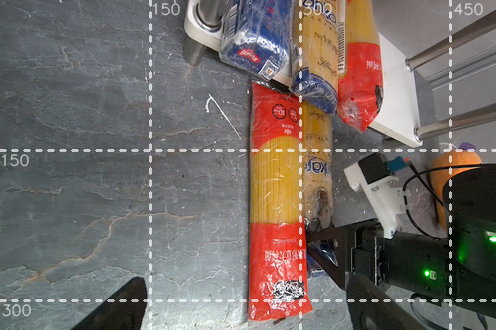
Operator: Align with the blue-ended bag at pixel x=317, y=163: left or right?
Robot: Easy: right.
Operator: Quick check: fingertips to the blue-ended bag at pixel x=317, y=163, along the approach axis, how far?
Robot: I'd say 22 cm.
